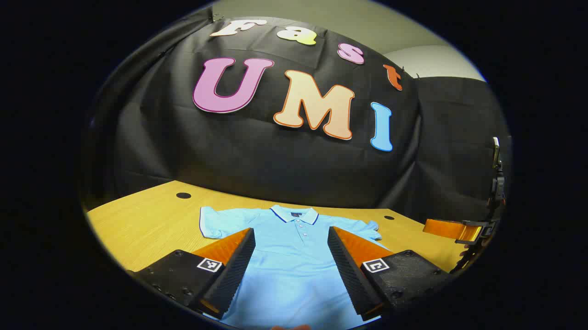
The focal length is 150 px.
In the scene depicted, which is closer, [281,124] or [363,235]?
[363,235]

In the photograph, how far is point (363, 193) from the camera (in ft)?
2.09

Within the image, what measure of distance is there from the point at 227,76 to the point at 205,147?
34.2cm

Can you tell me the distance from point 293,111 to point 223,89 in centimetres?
30.1

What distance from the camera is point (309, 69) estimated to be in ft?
1.64

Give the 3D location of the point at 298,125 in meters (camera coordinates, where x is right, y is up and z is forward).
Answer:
(0.019, 0.186, 0.536)

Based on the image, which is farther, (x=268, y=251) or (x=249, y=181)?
(x=249, y=181)

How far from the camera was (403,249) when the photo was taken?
24.0cm

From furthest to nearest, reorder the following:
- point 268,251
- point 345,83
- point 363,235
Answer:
1. point 345,83
2. point 363,235
3. point 268,251

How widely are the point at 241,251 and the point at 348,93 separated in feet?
2.33

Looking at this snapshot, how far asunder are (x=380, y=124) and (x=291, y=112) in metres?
0.44

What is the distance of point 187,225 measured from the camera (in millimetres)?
238

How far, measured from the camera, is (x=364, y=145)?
604mm

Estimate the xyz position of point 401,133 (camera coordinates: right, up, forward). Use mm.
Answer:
(599, 222, 633)

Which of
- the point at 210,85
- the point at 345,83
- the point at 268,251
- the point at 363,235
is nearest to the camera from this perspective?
the point at 268,251

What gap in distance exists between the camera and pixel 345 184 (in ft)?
2.01

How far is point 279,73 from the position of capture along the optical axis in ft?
1.58

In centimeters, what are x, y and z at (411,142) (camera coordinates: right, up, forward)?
(71.4, 17.9, 66.4)

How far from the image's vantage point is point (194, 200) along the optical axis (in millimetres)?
380

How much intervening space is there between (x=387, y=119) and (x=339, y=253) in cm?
76.6

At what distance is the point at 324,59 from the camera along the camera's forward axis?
20.26 inches

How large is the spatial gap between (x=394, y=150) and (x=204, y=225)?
2.801ft
